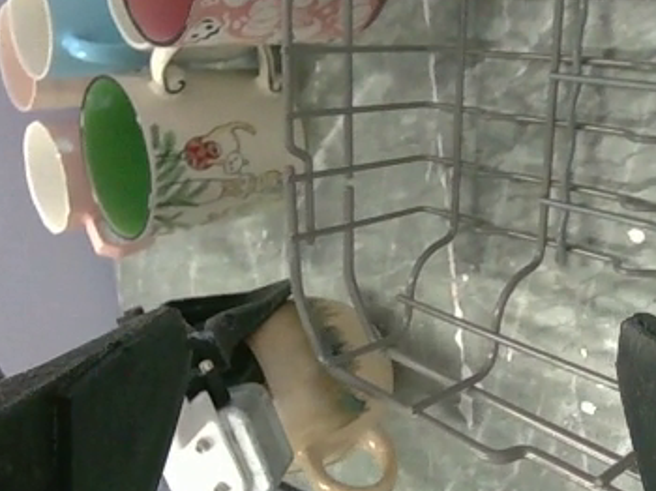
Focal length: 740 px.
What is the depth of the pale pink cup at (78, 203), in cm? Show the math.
Actual size ≈ 11.4 cm
Opposite edges: (34, 123), (108, 257)
Size in pixels = √((108 - 34)² + (257 - 123)²) = 153 px
Depth = focal length × actual size / size in pixels = 740 × 11.4 / 153 = 55.1 cm
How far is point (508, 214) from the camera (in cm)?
38.1
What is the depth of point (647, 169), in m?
0.321
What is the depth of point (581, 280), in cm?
35.7
